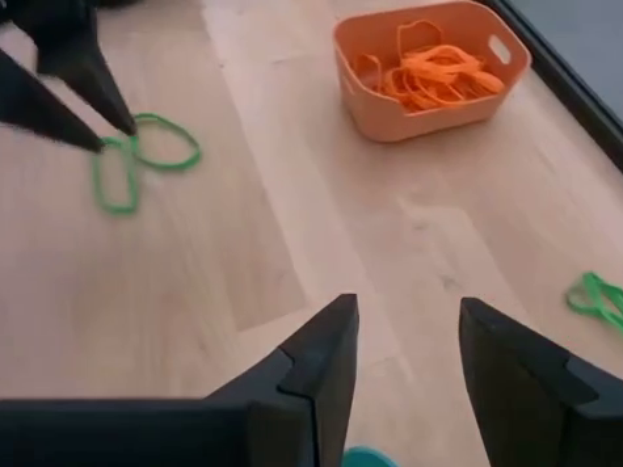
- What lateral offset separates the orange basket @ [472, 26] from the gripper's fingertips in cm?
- I'd say 8.0cm to the right.
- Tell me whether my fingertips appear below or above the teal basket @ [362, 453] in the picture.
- The fingertips appear above the teal basket @ [362, 453] in the picture.
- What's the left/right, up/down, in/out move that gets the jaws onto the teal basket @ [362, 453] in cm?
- Go 1.5cm to the left, 10.2cm down and 4.9cm forward.
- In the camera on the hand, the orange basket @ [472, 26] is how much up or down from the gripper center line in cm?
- Looks like 10.1cm up.
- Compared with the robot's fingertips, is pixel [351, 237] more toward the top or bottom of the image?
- Pixel [351, 237] is nearer the top of the image than the robot's fingertips.
